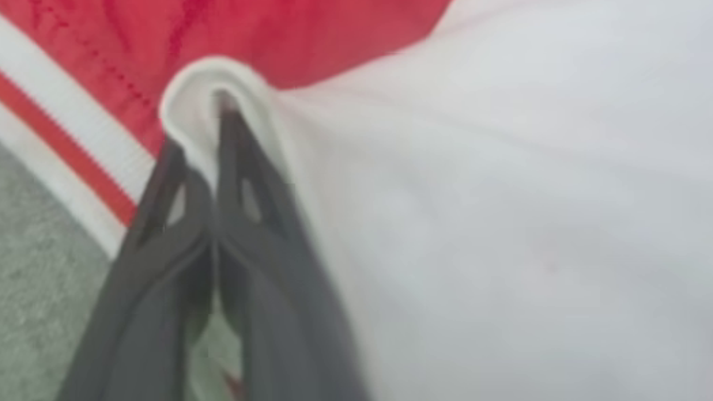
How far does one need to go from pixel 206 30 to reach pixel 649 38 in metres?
0.067

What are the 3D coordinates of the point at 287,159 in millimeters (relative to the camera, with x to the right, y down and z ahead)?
(-9, -6, 93)

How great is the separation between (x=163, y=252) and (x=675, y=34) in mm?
81

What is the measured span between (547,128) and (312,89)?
0.113 feet

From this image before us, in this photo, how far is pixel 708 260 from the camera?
10.1 cm

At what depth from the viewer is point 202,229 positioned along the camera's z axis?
8.2cm

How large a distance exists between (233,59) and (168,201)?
27 millimetres

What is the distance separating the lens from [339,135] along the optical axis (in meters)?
0.097

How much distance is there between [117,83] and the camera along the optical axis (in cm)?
9.8

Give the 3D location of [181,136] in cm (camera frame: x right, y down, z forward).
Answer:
(-2.4, -0.9, 9.2)

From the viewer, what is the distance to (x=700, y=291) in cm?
10.0

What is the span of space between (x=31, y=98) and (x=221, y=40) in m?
0.032

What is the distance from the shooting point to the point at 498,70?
10.1 centimetres

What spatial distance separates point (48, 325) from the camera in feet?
0.310

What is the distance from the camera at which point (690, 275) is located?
100 millimetres

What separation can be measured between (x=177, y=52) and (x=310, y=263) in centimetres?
4.3

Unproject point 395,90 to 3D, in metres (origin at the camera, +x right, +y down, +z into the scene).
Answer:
(0.006, -0.016, 0.100)

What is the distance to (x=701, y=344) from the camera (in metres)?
0.099
